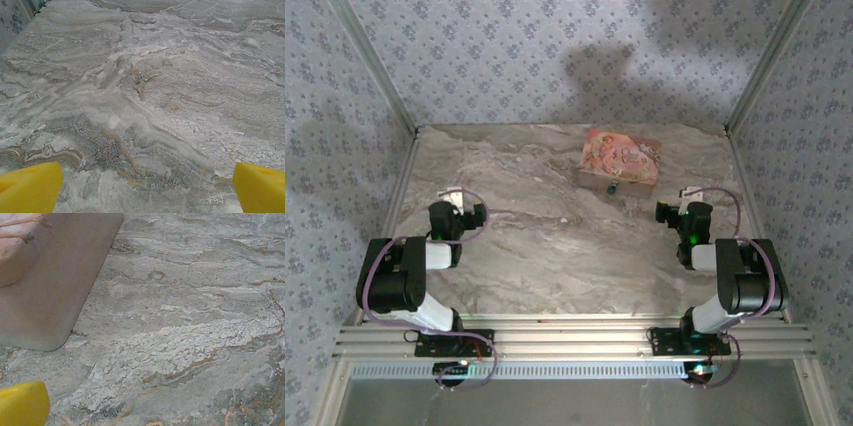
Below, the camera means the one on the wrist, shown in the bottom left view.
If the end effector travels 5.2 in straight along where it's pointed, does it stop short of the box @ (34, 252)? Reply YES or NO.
NO.

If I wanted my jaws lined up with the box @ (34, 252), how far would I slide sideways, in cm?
Should be 6.9 cm left.

